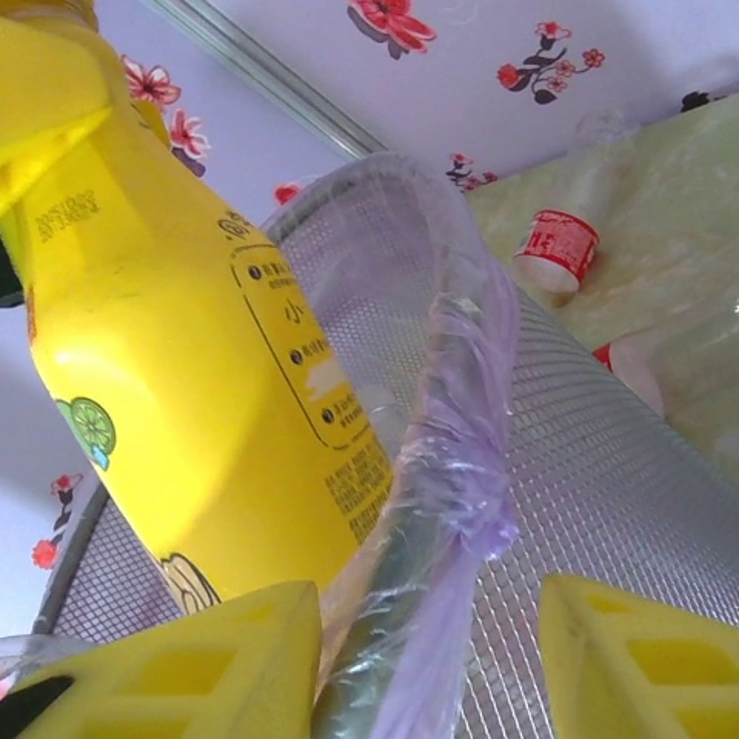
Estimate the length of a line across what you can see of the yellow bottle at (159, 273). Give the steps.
True span ~ 5.6 cm
Edges: (31, 340), (251, 226)
Apparent span = sqrt((251 - 31)**2 + (340 - 226)**2) = 248 px
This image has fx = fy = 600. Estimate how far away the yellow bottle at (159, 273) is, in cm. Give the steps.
Distance = focal length * true span / apparent span = 600 * 5.6 / 248 = 13.5 cm
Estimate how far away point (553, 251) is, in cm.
49.8
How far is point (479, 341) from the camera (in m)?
0.110
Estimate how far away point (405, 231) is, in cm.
22.4
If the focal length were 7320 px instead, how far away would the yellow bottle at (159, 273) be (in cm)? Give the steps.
Distance = focal length * true span / apparent span = 7320 * 5.6 / 248 = 165.3 cm
